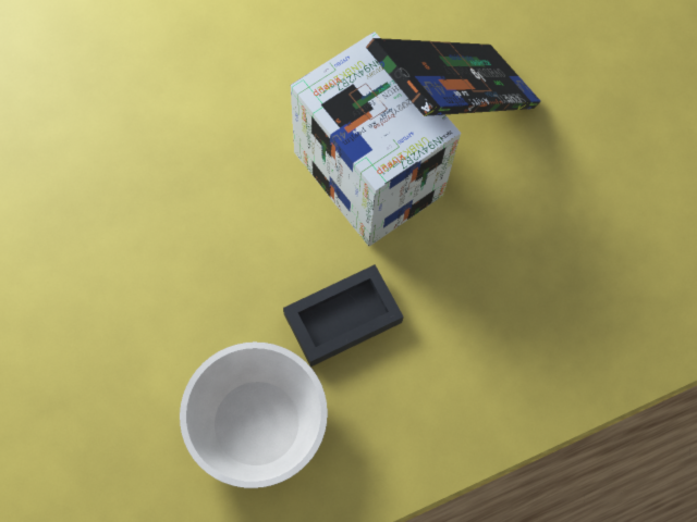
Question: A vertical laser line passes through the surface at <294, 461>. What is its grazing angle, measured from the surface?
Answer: Around 23 deg.

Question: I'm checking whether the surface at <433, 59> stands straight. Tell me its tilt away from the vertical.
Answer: Around 44 deg.

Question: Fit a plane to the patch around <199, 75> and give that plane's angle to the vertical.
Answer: Around 90 deg.

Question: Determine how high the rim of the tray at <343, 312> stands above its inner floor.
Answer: Around 0.9 centimetres.

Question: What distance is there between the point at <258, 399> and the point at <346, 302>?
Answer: Around 10.0 centimetres.

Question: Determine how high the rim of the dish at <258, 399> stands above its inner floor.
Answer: Around 3.7 centimetres.

